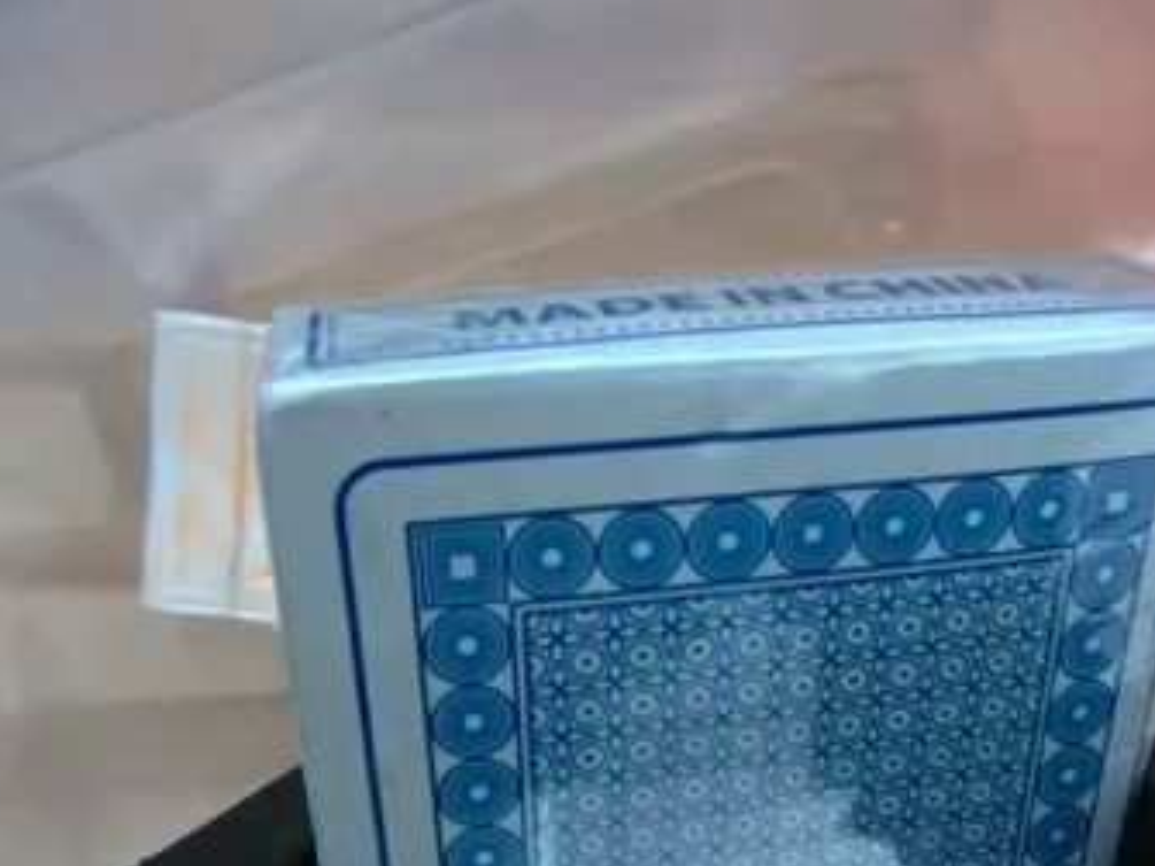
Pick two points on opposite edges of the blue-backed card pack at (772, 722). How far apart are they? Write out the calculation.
Physical span: about 5.9 cm
Endpoints: (301, 722), (1153, 722)
Span in the image = 1153 - 301 = 852 px
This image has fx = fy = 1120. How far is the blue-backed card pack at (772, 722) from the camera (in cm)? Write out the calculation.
Depth = focal length * physical span / span in the image = 1120 * 5.9 / 852 = 7.8 cm
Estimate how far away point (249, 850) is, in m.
0.077
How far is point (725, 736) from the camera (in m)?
0.075
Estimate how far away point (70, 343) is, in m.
0.262
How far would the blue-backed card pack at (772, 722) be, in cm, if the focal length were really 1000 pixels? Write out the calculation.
Depth = focal length * physical span / span in the image = 1000 * 5.9 / 852 = 6.9 cm
